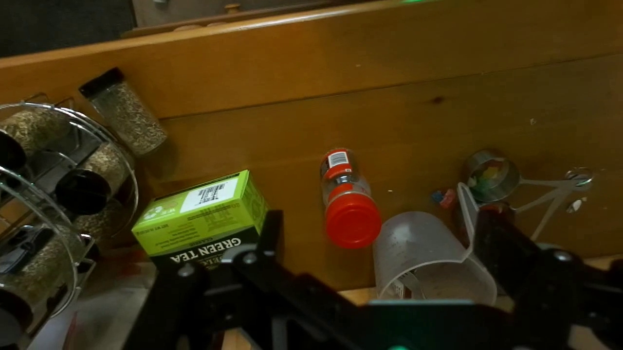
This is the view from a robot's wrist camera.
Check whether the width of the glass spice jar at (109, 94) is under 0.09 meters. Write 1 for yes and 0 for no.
1
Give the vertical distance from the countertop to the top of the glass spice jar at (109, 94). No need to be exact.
Its top is 0.05 meters up.
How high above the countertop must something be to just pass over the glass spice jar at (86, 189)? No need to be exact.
Its top is 0.11 meters up.
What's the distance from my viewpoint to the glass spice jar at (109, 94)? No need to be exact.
Around 0.36 meters.
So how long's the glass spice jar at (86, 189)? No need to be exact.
Roughly 0.08 meters at its longest.
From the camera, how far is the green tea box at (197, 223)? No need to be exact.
0.40 meters, roughly.
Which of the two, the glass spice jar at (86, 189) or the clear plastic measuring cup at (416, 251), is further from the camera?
The more distant is the clear plastic measuring cup.
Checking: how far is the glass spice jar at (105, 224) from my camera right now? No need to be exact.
The camera is 0.41 meters from the glass spice jar at (105, 224).
